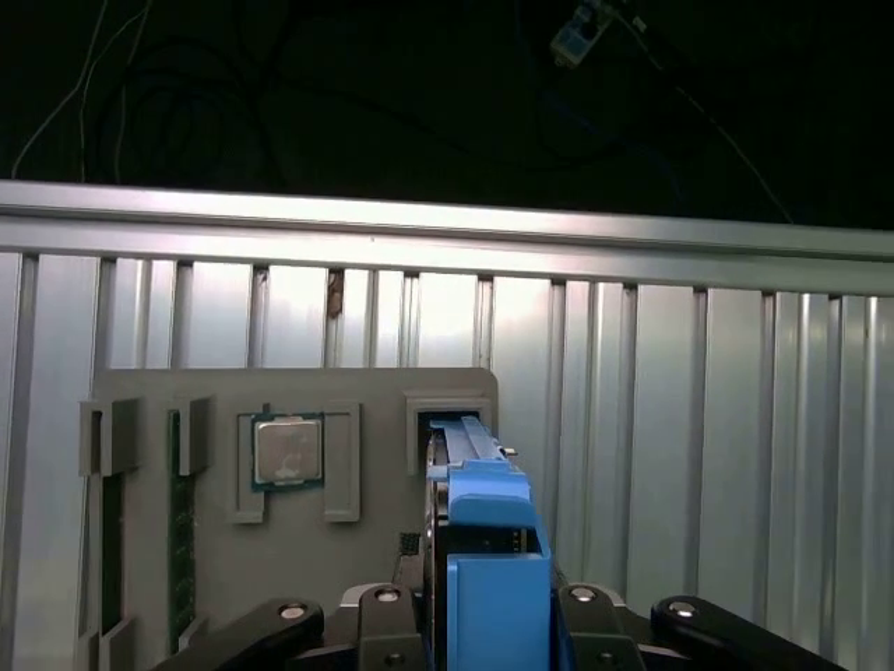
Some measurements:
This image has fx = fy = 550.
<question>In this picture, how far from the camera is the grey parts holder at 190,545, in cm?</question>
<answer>~27.8 centimeters</answer>
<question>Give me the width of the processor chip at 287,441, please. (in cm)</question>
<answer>~3.2 centimeters</answer>
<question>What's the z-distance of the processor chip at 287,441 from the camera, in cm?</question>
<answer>~27.4 centimeters</answer>
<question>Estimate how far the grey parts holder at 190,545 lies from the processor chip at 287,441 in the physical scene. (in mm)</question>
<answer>~74 millimeters</answer>
